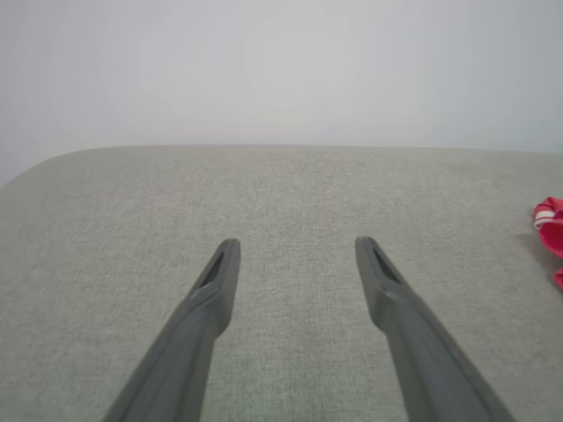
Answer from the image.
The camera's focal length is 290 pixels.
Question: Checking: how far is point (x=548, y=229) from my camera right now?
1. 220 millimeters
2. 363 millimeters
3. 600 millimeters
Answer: 1

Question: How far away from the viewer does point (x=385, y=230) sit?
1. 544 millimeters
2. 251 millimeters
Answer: 2

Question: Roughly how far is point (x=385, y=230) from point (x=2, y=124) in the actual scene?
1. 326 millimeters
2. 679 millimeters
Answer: 2

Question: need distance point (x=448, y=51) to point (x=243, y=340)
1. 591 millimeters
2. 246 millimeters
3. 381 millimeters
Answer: 1

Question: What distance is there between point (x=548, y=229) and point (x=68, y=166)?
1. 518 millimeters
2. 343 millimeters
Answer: 1

